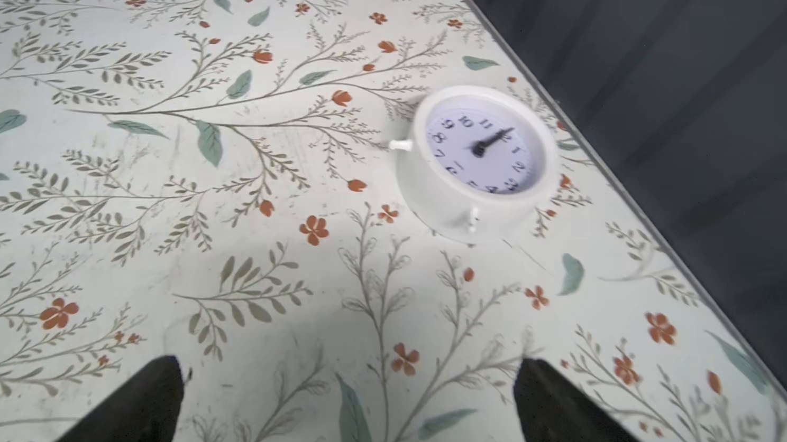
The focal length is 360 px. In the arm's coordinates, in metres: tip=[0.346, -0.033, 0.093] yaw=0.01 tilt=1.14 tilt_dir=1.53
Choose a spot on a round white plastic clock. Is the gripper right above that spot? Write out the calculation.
Round white plastic clock: at (478, 163)
Going straight down, the gripper lands at: (335, 416)
Gap right in the picture ≈ 0.077 m
Gap up in the picture ≈ 0.114 m
Picture right, in the arm's axes = (cos(yaw), sin(yaw)) = (cos(0.01), sin(0.01)) = (1.000, 0.010)
Picture up, in the arm's axes = (-sin(yaw), cos(yaw)) = (-0.010, 1.000)
Move = gap right * picture right + gap up * picture up = 0.077 * (1.000, 0.010) + 0.114 * (-0.010, 1.000) = (0.076, 0.115) m
New position = tip + move = (0.346, -0.033) + (0.076, 0.115) = (0.422, 0.082) m
Length of the move = sqrt(0.076^2 + 0.115^2) = 0.138 m
Lined up (within 0.02 m)? 0.138 >= 0.02, so no
